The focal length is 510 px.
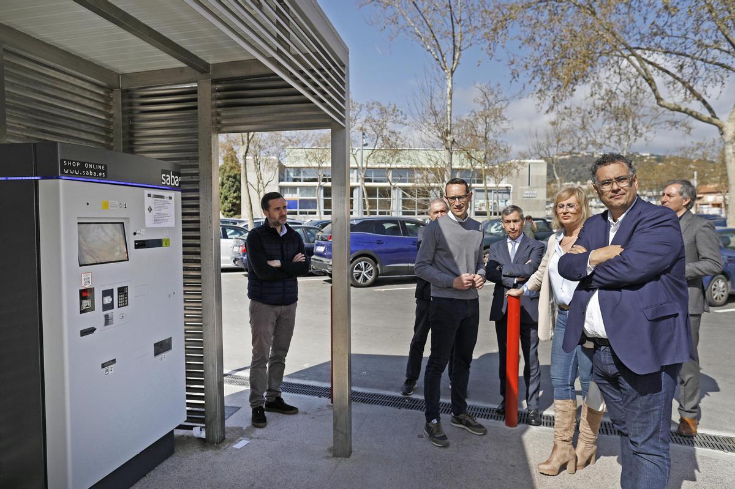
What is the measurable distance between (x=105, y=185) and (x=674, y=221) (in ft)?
9.63

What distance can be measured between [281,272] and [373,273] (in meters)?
8.28

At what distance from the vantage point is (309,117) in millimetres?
3555

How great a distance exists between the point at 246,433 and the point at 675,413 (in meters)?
3.73

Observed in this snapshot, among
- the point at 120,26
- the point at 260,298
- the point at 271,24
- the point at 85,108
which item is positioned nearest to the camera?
the point at 271,24

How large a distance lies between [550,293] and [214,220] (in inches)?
98.4

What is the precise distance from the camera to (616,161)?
2.55 m

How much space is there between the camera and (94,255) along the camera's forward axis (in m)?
2.71

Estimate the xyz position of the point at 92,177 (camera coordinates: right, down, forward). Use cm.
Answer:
(-145, -36, 268)

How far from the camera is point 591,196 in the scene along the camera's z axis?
50750 millimetres

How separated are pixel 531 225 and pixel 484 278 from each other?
10.4 metres

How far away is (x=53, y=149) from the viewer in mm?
2467

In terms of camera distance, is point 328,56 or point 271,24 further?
point 328,56

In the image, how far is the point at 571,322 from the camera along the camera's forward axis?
268 centimetres

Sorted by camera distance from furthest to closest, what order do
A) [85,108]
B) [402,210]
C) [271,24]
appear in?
[402,210], [85,108], [271,24]

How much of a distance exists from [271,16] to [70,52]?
184 cm

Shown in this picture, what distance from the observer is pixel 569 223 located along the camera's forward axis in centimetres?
370

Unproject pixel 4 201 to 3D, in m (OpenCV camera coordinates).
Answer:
(-1.81, -0.21, 2.53)

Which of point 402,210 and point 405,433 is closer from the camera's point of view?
point 405,433

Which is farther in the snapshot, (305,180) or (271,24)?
(305,180)

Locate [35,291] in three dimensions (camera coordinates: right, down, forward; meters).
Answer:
(-1.65, 0.23, 2.52)

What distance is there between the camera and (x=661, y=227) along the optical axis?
7.90ft

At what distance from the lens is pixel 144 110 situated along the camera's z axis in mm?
3842
